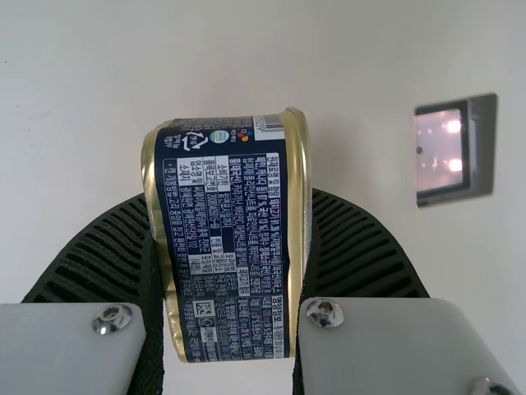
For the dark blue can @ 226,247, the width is 4.4 cm.
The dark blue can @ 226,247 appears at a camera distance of 9.5 cm.
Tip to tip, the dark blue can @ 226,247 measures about 7.9 cm.
